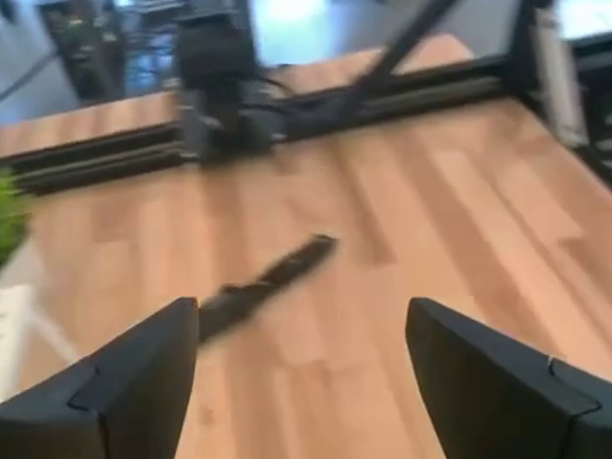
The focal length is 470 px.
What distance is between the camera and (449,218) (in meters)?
0.48

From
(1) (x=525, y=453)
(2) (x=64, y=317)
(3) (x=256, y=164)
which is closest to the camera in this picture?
(1) (x=525, y=453)

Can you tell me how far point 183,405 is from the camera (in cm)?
9.0

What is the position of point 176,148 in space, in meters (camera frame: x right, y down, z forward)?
(-0.161, -0.100, 0.572)

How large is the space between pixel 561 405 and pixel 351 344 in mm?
334

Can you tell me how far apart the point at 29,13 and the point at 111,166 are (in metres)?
3.36

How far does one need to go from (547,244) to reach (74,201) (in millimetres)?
506

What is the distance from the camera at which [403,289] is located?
423 millimetres

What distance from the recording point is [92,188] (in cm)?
55.3

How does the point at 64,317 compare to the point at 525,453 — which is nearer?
the point at 525,453

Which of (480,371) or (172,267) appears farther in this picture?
(172,267)

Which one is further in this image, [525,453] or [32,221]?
[32,221]

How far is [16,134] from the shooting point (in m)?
0.64

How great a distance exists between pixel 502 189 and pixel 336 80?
0.28 meters

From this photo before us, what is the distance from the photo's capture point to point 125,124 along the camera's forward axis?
63.9 centimetres

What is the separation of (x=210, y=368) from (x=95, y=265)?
181 mm

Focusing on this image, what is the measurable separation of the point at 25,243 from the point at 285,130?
1.029ft

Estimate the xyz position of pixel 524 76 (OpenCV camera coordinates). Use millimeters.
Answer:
(260, -184, 588)

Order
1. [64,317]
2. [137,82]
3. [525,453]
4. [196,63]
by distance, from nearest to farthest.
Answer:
[525,453], [64,317], [196,63], [137,82]

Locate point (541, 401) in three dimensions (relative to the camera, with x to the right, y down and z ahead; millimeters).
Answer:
(32, 23, 65)

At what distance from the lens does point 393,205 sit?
495 mm

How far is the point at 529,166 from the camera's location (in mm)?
520

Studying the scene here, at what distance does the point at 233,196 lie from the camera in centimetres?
52.3
